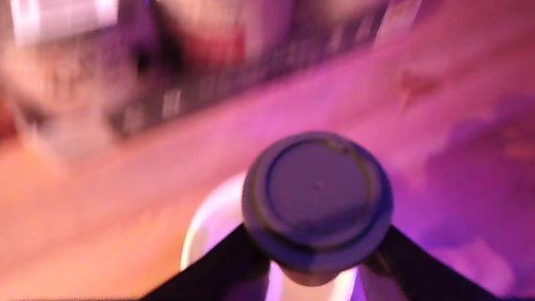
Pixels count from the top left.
[request] Please give distance of the coffee cup at x=202, y=237 from the dark round coffee capsule at x=317, y=199.
[reply] Approx. 131 millimeters.
[request] Which is nearer to us in this shot, the dark round coffee capsule or the coffee cup?
[reply] The dark round coffee capsule.
[request] Before I do anything, I need to know how wide the dark round coffee capsule is.
[reply] Approx. 32 millimeters.
